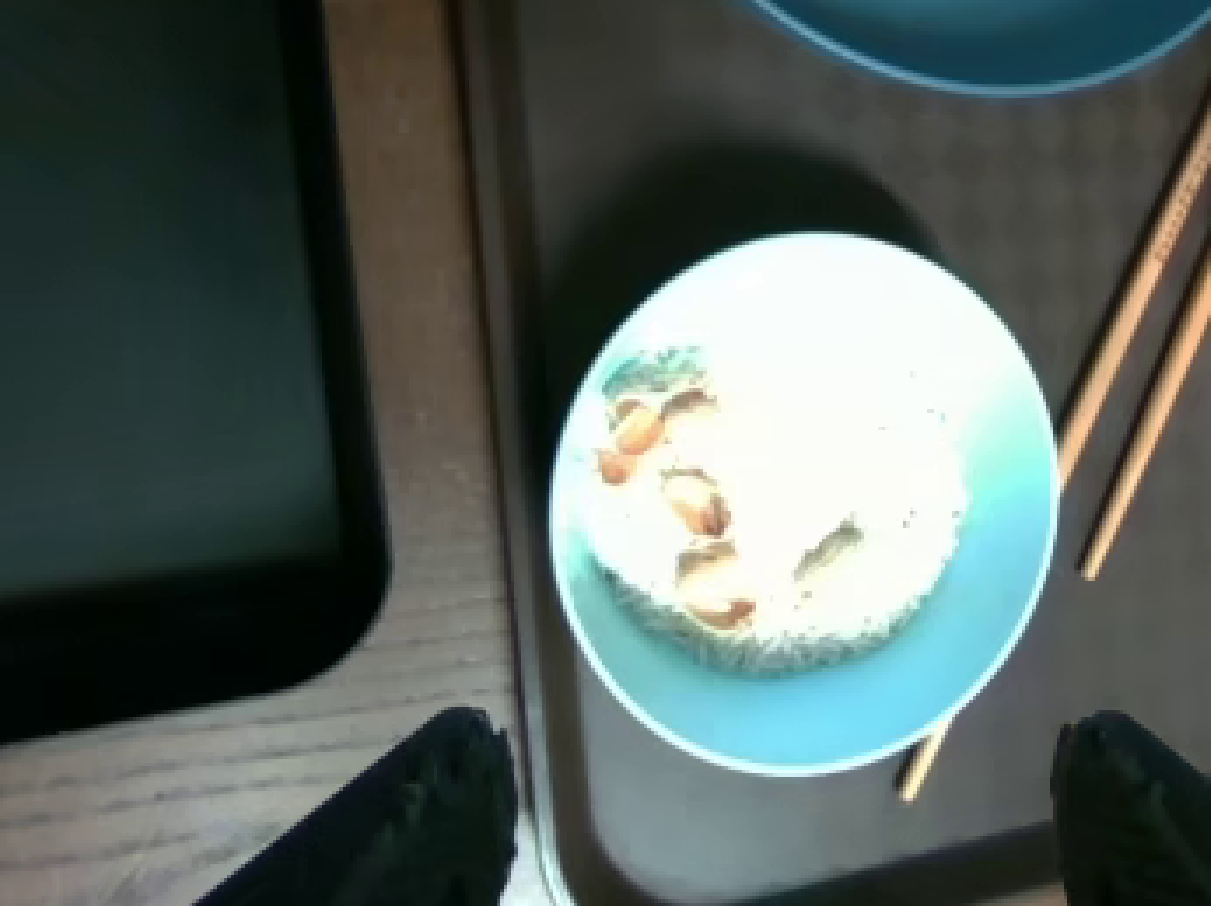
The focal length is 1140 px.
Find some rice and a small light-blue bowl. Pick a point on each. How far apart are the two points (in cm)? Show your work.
Rice: pixel (775, 505), depth ≈ 28.2 cm
Small light-blue bowl: pixel (806, 295), depth ≈ 26.7 cm
Gap in the image plane ≈ 5.1 cm
Depth gap = 28.2 - 26.7 = 1.5 cm
Distance = √(gap in the image plane² + depth gap²) = √(5.1² + 1.5²) = 5.3 cm
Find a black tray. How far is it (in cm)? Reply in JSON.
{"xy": [680, 138], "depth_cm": 28.5}
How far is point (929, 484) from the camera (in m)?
0.29
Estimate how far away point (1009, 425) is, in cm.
27.7
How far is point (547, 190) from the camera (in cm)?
27.4
